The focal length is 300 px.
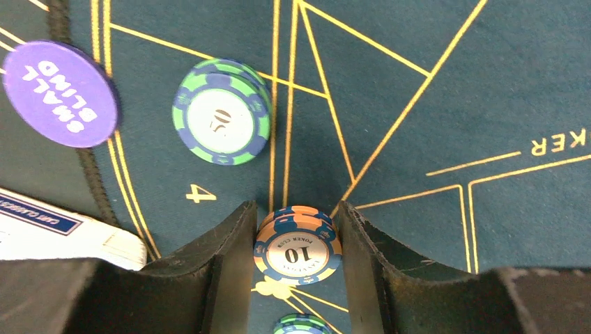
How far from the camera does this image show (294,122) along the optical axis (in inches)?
5.31

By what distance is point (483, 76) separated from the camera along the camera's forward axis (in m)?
0.119

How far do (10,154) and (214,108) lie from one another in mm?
128

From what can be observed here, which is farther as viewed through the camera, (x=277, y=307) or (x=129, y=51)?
(x=277, y=307)

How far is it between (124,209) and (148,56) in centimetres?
8.8

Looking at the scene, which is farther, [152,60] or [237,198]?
[237,198]

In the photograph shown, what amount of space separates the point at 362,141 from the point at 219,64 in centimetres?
6.8

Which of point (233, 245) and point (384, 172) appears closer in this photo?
point (233, 245)

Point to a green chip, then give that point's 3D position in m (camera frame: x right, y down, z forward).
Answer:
[221,111], at (-0.032, -0.024, 0.121)

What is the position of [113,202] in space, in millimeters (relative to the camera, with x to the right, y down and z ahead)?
(-104, 18, 166)

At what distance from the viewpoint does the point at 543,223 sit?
5.93 inches

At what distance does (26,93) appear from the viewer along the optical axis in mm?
131

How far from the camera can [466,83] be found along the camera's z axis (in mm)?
121

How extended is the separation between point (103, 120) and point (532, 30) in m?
0.179

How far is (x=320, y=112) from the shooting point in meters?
0.131

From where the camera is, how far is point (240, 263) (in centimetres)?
10.2

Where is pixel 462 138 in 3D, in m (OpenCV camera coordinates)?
(0.071, -0.015, 0.132)

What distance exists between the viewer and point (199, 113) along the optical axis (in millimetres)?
122
